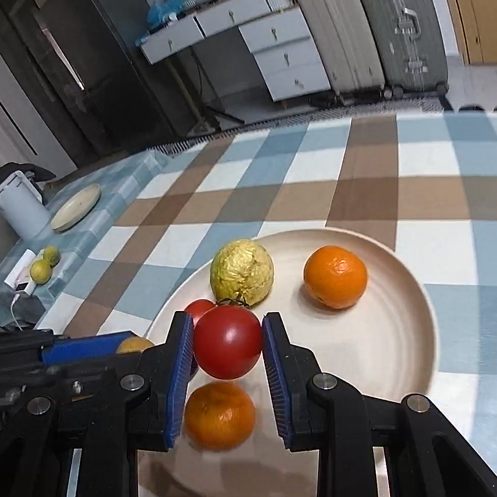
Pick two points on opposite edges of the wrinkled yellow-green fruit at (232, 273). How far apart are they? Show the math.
True size: about 4.7 cm
Edge pixels: (209, 273), (273, 273)
Apparent size = 273 - 209 = 64 px
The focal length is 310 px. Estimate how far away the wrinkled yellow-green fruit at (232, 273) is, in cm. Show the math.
Distance from the camera = focal length * true size / apparent size = 310 * 4.7 / 64 = 22.8 cm
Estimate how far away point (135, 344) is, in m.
0.138
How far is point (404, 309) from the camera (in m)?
0.174
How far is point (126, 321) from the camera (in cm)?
30.5
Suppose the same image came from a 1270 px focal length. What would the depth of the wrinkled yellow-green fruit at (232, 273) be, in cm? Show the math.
Distance from the camera = focal length * true size / apparent size = 1270 * 4.7 / 64 = 93.3 cm
